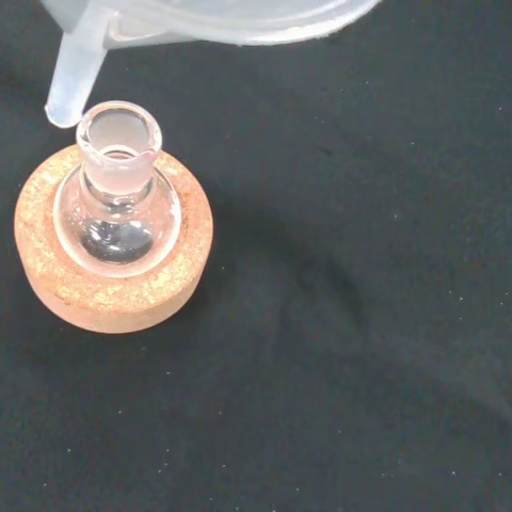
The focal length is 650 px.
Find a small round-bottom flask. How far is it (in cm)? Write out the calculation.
Position in the image: (113, 223)
Edges: (47, 306), (177, 161)
Span in the image = sqrt((177 - 47)^2 + (306 - 161)^2) = 195 px
True span: about 8.1 cm
Distance from the camera = focal length * true span / span in the image = 650 * 8.1 / 195 = 27.0 cm
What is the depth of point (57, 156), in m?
0.270
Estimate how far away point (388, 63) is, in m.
0.361
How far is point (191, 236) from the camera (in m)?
0.268
